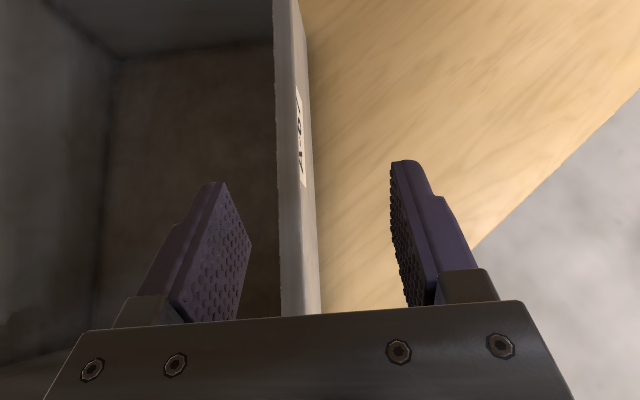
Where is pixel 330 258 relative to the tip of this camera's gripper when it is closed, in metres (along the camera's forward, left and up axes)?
(0.228, -0.015, -0.063)

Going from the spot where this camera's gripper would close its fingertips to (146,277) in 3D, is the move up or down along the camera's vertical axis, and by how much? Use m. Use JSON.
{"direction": "down", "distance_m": 0.019}

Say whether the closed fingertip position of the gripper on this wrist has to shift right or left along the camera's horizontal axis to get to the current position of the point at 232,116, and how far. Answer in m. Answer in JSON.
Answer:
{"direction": "left", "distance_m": 0.110}

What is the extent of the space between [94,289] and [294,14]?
388 mm

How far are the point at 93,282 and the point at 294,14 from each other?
383 mm

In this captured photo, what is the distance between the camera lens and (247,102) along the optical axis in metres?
0.410

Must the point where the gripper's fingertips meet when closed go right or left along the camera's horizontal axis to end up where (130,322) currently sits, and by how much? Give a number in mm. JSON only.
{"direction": "left", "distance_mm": 44}

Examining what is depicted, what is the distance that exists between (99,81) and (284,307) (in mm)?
420

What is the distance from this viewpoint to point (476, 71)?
384mm

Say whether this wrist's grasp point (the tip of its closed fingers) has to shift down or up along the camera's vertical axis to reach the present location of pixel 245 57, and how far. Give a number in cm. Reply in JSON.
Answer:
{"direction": "up", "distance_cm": 19.4}

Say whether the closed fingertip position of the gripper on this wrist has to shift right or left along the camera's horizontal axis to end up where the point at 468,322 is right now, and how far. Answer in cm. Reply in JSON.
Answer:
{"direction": "right", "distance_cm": 3.1}

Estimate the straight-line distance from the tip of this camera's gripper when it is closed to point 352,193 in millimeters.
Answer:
244

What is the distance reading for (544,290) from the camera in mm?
550

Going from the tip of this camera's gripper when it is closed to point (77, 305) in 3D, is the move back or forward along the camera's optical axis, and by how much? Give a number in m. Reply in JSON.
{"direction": "forward", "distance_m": 0.227}

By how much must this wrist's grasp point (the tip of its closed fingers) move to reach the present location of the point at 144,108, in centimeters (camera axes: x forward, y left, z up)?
(29.6, 23.4, 12.7)

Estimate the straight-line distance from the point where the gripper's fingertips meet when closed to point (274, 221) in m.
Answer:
0.247

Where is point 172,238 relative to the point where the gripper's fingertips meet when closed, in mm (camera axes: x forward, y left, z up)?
(-31, 44, -9)

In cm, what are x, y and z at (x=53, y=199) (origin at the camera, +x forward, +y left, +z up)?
(34.0, 28.6, 0.1)

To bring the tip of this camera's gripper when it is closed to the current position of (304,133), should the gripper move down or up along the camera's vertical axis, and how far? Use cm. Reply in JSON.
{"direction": "up", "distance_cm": 7.1}

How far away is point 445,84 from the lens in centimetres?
38.6
